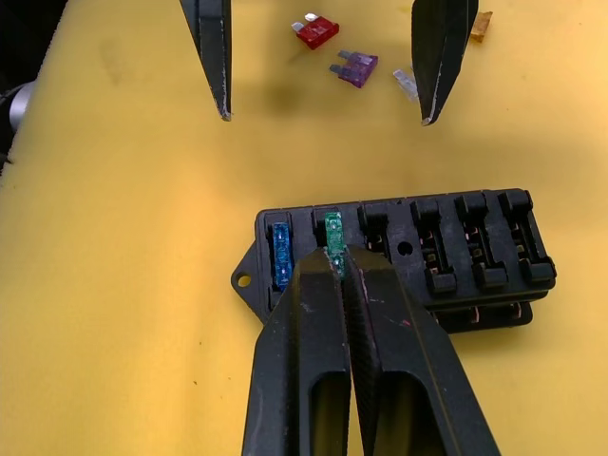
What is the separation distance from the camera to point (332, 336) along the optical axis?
0.207ft

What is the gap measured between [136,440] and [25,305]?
6.3 centimetres

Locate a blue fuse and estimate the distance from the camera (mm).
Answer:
[282,255], 115 mm

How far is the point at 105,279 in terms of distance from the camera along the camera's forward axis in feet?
0.448

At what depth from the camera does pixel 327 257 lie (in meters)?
0.094

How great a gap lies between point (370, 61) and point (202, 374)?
155mm

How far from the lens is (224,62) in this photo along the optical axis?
12.1cm

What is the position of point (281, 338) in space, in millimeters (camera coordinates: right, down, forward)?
(-4, 20, 67)

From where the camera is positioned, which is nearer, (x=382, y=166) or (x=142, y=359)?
(x=142, y=359)

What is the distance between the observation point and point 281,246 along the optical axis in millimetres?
116

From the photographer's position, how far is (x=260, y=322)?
0.436 ft

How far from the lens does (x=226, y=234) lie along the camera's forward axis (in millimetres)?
145

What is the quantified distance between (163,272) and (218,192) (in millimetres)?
38

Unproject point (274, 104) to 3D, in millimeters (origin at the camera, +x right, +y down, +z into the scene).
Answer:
(-13, -56, 170)

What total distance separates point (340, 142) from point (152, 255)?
91 millimetres

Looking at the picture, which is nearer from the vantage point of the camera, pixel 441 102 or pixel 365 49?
pixel 441 102

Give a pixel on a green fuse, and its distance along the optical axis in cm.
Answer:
(333, 231), 11.5 cm

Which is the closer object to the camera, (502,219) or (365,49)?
(502,219)

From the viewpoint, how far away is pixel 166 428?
119mm
